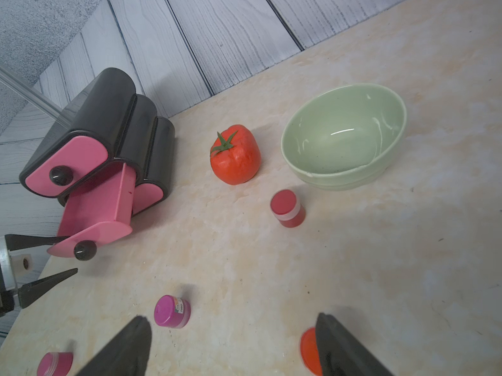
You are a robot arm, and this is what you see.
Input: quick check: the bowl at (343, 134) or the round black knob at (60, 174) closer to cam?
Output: The bowl.
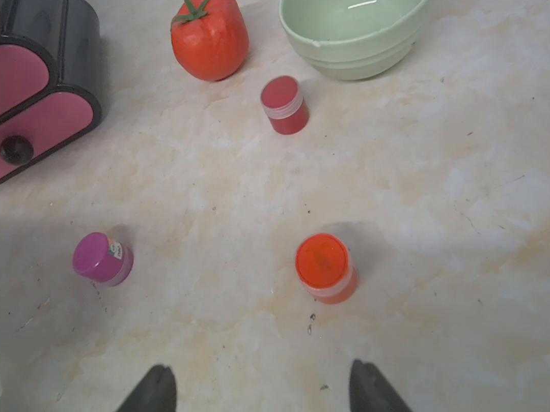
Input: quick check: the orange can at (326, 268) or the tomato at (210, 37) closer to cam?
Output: The orange can.
